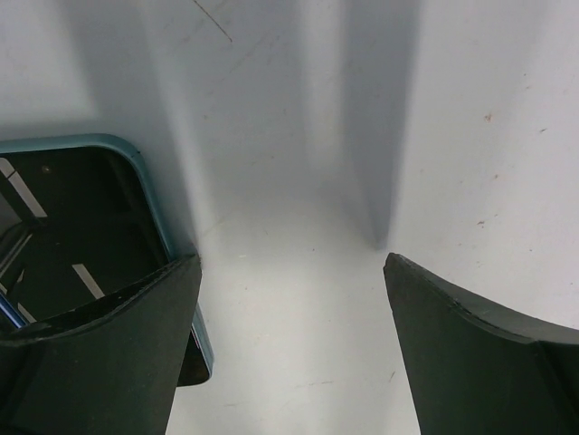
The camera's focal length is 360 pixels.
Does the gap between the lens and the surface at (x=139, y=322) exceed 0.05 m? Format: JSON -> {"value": true}
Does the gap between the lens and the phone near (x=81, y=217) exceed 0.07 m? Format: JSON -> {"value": true}
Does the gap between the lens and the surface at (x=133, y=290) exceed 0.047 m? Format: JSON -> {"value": true}
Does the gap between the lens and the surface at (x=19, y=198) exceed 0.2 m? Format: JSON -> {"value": false}
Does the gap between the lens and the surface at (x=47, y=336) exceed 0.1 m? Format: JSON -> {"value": false}
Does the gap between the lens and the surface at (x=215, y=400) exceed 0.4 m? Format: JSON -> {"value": false}
